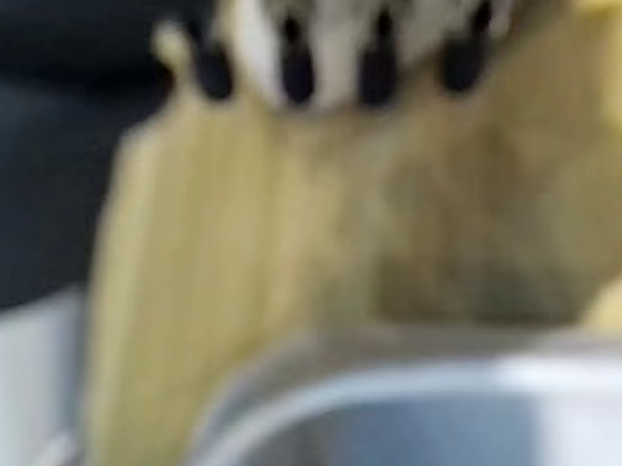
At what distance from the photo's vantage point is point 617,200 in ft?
0.431

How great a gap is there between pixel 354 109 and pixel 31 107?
0.143 metres

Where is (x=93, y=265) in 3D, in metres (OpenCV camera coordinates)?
(-0.037, 0.005, 0.101)

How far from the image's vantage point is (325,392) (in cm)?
10.7

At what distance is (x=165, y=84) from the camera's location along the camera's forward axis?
0.074 meters

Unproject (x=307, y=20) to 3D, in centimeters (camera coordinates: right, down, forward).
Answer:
(-0.1, -4.3, 11.4)

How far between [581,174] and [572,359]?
2.56 inches

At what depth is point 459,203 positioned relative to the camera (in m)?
0.162

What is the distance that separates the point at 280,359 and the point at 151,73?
74 mm

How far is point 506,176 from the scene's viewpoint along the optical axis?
0.153m

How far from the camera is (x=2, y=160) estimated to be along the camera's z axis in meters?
0.067

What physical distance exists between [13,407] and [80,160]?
2.28 inches

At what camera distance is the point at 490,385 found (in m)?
0.098

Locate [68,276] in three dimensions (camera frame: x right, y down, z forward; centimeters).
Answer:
(-3.8, 0.7, 9.3)

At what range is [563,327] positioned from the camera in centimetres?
13.4

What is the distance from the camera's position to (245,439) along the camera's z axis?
0.113m
